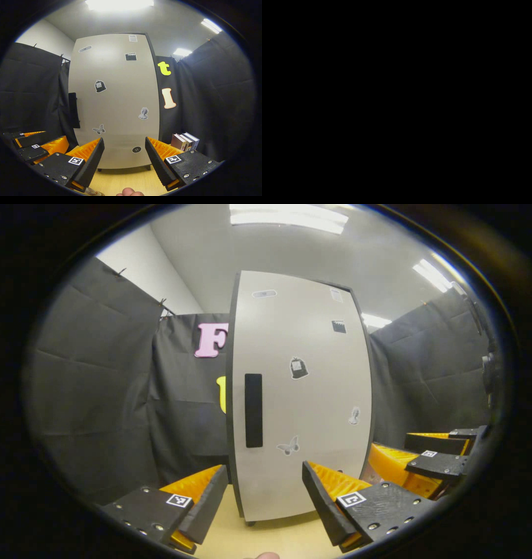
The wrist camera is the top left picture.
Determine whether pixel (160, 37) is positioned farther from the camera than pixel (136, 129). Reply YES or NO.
YES
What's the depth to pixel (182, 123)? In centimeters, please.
90.3 centimetres from the camera.
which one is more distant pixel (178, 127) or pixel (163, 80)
Probably pixel (163, 80).
